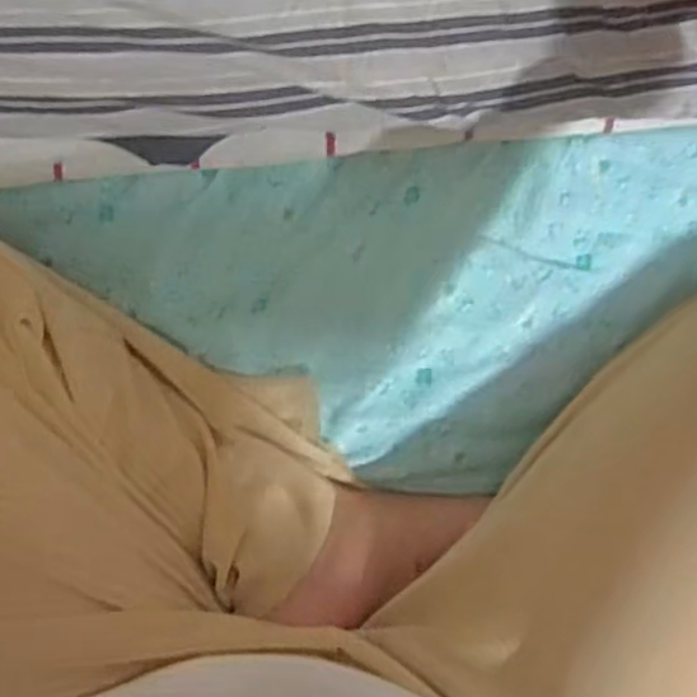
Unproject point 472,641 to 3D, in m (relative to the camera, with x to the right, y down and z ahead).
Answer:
(0.062, 0.150, 0.495)

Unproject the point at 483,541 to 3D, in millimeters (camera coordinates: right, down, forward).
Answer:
(73, 103, 514)

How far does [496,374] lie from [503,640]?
145 mm

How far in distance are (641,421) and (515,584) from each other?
0.369 feet

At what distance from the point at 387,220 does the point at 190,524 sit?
216mm

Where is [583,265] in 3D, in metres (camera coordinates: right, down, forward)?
(0.141, -0.057, 0.515)

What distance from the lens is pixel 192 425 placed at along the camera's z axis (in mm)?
506

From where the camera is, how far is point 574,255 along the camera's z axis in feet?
1.68

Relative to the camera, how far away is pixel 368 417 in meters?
0.54

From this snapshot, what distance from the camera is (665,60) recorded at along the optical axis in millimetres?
422

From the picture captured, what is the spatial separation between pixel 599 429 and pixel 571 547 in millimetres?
67

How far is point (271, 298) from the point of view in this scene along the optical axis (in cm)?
50.6

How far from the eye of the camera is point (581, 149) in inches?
19.26

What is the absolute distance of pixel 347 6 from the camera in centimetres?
39.1

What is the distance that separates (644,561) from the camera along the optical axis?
0.46m

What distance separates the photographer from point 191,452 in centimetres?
50.3

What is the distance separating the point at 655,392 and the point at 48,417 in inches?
13.18
